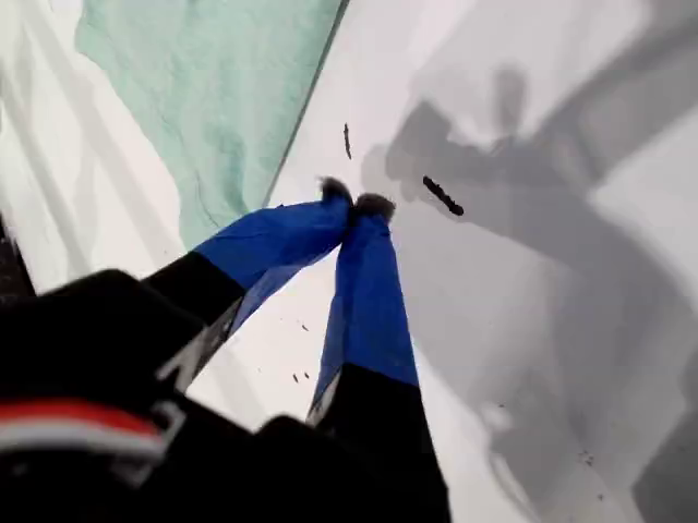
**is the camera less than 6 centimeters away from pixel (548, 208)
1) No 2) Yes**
1)

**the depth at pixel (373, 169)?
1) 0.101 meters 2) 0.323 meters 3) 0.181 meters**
3)

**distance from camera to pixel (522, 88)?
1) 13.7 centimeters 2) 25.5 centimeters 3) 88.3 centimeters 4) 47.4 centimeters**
1)

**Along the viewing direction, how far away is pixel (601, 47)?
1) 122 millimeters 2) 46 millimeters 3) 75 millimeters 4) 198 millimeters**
1)

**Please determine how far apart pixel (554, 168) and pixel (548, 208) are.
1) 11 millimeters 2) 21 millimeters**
1)

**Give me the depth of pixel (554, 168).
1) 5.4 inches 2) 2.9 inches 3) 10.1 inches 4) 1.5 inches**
1)

